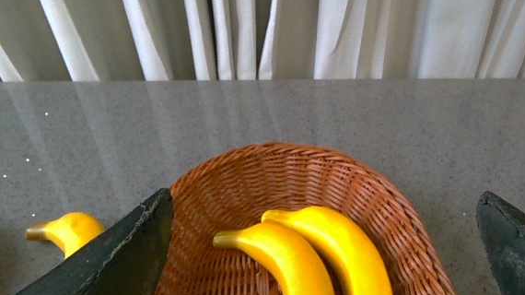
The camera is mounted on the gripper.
Left or right: which way must the jaws travel to line up with the woven wicker basket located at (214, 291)?
(a) right
(b) left

(b) left

What is the depth gap between the gripper fingertips and the woven wicker basket, along the approach direction only?
(a) 59 mm
(b) 28 mm
(c) 254 mm
(d) 122 mm

(d) 122 mm

